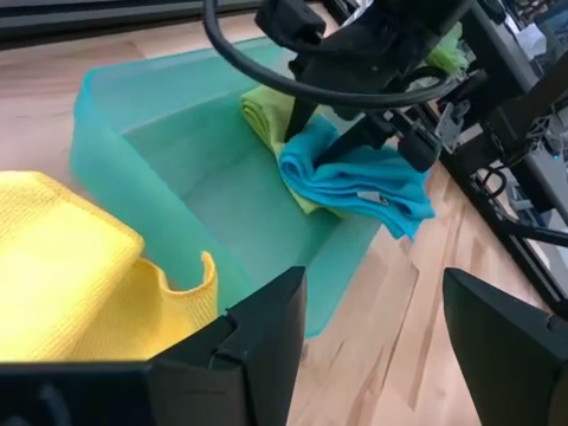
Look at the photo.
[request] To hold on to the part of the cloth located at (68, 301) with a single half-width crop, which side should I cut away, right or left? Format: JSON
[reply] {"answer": "right"}
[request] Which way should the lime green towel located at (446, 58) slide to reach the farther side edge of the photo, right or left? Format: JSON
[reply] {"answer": "left"}
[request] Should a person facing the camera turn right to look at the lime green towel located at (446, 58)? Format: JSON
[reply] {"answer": "no"}
